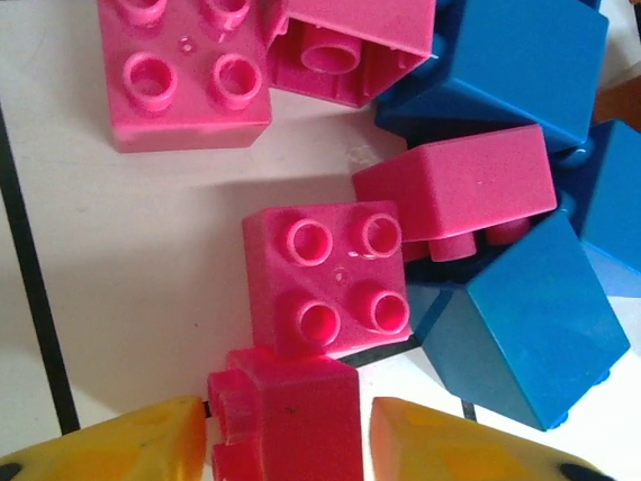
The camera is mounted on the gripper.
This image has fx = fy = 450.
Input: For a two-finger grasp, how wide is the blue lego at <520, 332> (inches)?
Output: Probably around 1.7 in.
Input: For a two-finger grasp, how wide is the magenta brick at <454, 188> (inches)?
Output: Probably around 1.3 in.
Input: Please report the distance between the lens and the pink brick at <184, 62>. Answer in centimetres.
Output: 8.4 cm from the camera.
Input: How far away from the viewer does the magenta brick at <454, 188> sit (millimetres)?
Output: Its depth is about 90 mm.
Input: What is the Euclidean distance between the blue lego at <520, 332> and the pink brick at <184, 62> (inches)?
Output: Roughly 3.4 in.
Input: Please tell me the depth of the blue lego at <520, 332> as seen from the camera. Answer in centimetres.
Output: Close to 9.3 cm.
